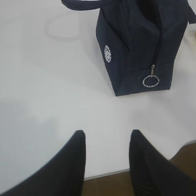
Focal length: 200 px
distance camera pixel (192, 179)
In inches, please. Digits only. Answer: 2.8
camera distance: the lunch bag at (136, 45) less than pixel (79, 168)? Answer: no
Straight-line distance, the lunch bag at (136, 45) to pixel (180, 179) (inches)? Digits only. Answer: 10.7
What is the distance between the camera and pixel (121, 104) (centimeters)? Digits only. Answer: 42.4
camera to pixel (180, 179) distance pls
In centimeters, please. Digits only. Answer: 7.1
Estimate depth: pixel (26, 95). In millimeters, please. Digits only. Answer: 440
